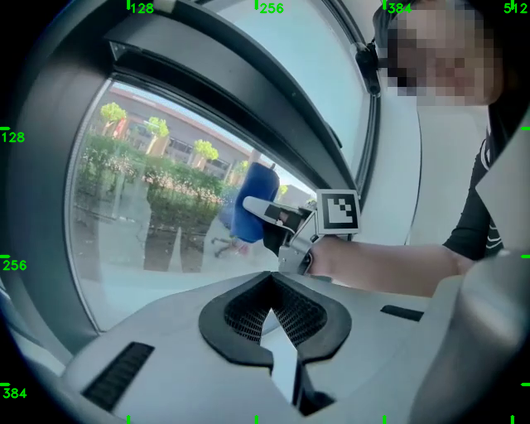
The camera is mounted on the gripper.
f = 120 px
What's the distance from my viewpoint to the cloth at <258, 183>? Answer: 22.3 centimeters
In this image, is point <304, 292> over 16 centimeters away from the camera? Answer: Nope
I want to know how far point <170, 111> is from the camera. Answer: 14.7 centimeters
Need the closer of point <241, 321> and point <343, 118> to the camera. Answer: Point <241, 321>
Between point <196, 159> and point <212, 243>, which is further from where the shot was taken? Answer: Point <212, 243>
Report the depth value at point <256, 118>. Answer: 16.7 centimeters
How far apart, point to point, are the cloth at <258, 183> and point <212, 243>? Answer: 18.6 centimeters
